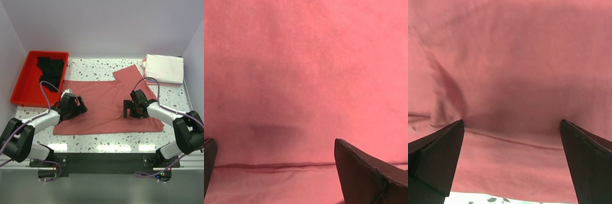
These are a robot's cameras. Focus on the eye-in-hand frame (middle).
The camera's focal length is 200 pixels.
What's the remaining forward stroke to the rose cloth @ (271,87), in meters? 0.038 meters
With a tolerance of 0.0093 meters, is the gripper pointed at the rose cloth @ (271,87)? no
